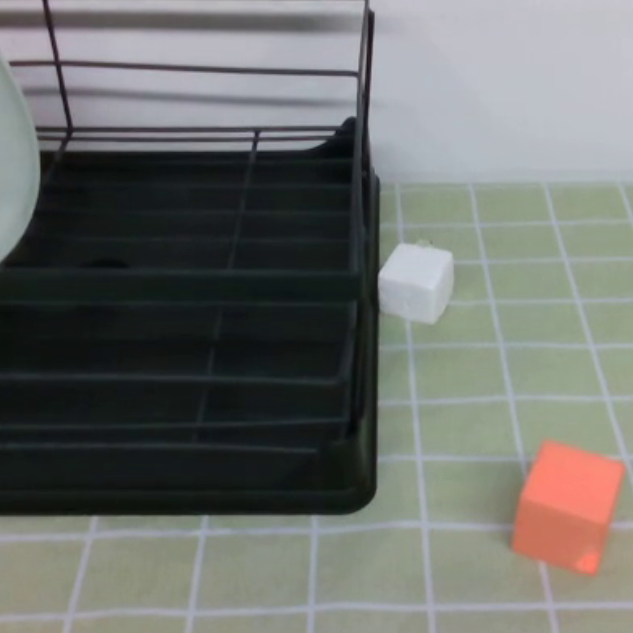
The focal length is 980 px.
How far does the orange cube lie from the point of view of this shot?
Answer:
0.419 m
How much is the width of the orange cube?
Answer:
0.039 m
